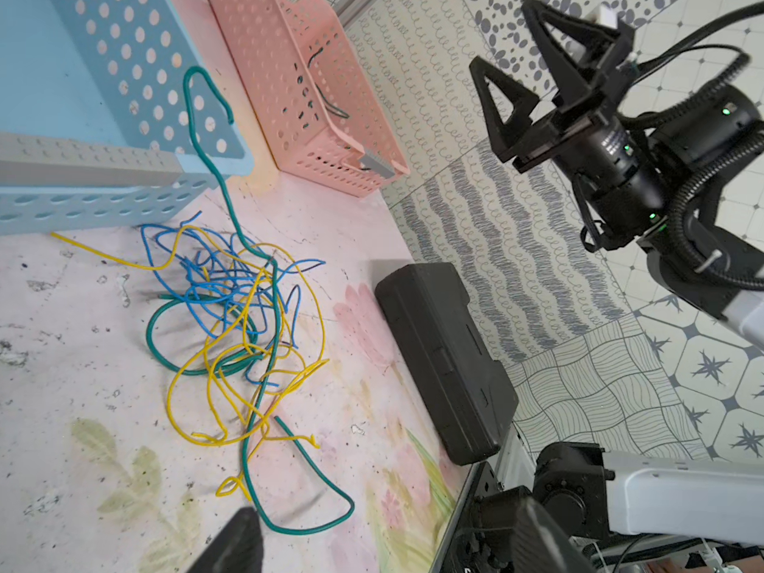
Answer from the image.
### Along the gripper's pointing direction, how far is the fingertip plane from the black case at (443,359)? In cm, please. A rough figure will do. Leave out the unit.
33

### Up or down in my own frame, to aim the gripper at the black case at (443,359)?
down

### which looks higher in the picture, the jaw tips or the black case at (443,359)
the black case at (443,359)

